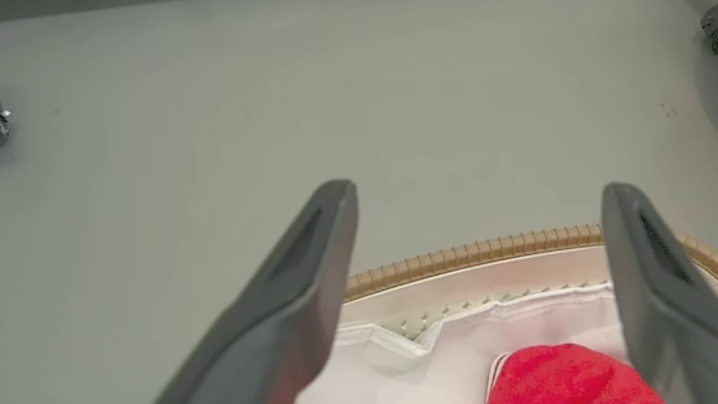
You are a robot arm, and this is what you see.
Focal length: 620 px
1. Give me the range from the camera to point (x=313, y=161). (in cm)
54.2 centimeters or so.
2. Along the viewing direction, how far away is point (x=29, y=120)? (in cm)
It's roughly 56.7 centimeters from the lens.
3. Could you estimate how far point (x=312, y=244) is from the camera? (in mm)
It's about 90 millimeters away.
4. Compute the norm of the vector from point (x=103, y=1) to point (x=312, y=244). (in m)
Close to 0.648 meters.
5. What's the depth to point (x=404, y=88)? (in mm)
The depth is 590 millimeters.
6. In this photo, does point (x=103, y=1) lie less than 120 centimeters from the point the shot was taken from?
Yes
